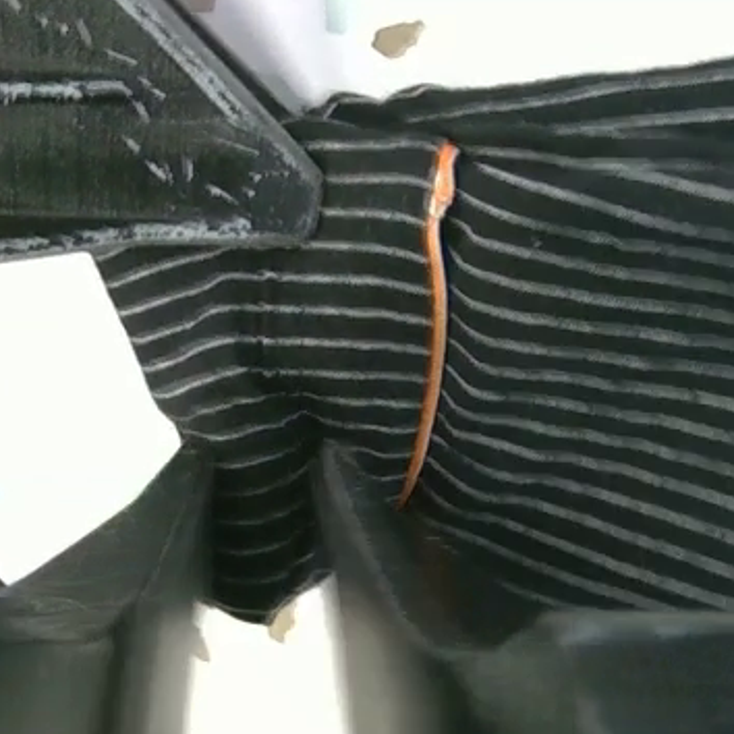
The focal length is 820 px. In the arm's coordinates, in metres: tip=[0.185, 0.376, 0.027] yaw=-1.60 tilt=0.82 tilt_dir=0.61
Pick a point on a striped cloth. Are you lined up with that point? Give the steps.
Striped cloth: at (679, 417)
Spot straight below the gripper: (266, 457)
Gap right in the image ≈ 0.066 m
Gap up in the image ≈ 0.017 m
Image right, in the arm's axes = (cos(yaw), sin(yaw)) = (cos(-1.60), sin(-1.60)) = (-0.029, -1.000)
Image up, in the arm's axes = (-sin(yaw), cos(yaw)) = (1.000, -0.029)
Move = gap right × image right + gap up × image up = 0.066 × (-0.029, -1.000) + 0.017 × (1.000, -0.029) = (0.015, -0.066) m
Goal = tip + move = (0.185, 0.376) + (0.015, -0.066) = (0.200, 0.310) m
Length of the move = √(0.015² + (-0.066)²) = 0.068 m
Lined up (within 0.02 m)? 0.068 ≥ 0.02, so no
